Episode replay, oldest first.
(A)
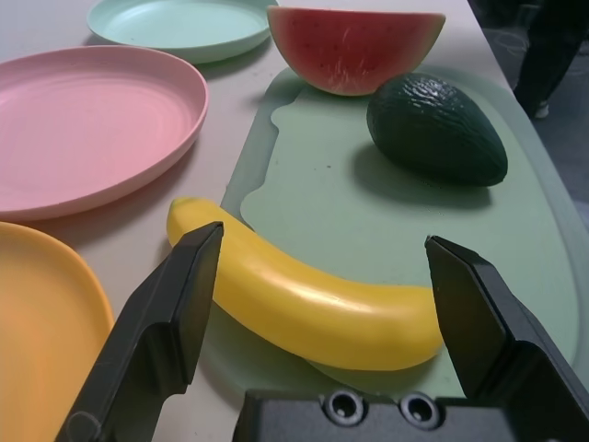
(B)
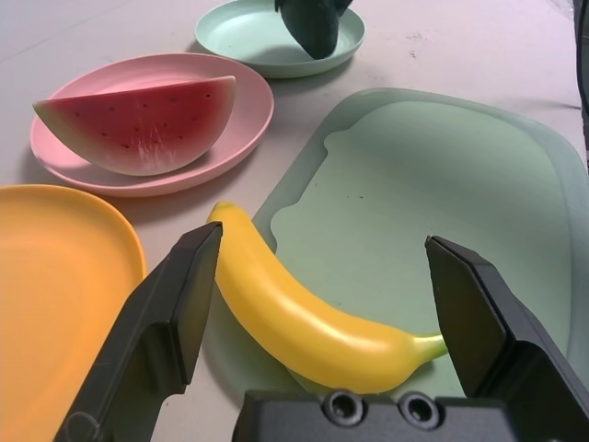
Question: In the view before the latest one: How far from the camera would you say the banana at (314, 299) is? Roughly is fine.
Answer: From the lens, the banana at (314, 299) is about 15 centimetres away.

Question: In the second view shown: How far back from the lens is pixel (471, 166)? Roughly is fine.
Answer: The depth at pixel (471, 166) is 29 centimetres.

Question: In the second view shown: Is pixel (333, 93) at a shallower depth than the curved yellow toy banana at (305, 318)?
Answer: no

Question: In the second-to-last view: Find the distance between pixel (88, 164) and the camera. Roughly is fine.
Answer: Relative to the camera, pixel (88, 164) sits at a depth of 25 centimetres.

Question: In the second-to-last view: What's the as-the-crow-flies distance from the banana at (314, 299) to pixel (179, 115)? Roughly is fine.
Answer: The estimated distance from pixel (179, 115) to the banana at (314, 299) is 21 centimetres.

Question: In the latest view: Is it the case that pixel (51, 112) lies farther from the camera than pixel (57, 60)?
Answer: no

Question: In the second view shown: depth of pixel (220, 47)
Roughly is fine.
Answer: The estimated depth of pixel (220, 47) from the camera is 45 centimetres.

